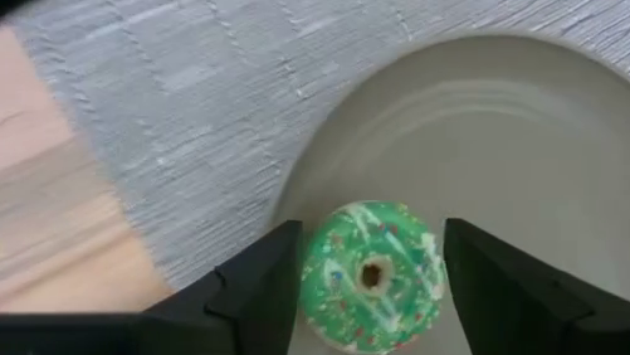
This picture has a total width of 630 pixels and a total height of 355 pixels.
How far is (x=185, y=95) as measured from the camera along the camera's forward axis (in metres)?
0.148

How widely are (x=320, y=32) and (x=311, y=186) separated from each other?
0.220 ft

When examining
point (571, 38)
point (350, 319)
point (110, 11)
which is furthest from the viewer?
point (571, 38)

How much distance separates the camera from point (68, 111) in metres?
0.139

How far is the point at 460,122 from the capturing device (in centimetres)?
15.9

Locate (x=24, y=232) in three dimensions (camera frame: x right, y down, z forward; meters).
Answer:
(-0.090, 0.017, 0.132)

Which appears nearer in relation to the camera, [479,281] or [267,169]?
[479,281]

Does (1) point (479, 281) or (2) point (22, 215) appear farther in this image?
(2) point (22, 215)

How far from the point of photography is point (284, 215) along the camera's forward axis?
132 mm

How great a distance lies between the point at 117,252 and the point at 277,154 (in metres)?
0.062

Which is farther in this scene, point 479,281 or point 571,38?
point 571,38

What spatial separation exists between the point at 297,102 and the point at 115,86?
6.3 centimetres

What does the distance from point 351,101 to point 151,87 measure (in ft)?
0.231

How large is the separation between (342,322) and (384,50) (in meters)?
0.107

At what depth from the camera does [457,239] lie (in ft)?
0.306

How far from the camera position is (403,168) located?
0.151m

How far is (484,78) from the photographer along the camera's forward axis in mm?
160

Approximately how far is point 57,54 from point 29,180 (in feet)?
0.142

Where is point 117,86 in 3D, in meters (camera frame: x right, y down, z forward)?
(-0.068, -0.032, 0.144)

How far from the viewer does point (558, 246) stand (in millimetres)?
162

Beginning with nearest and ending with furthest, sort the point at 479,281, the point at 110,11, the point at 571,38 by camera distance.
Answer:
the point at 479,281 < the point at 110,11 < the point at 571,38

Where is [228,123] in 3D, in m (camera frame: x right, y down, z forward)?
(-0.031, -0.019, 0.149)

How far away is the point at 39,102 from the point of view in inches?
5.44
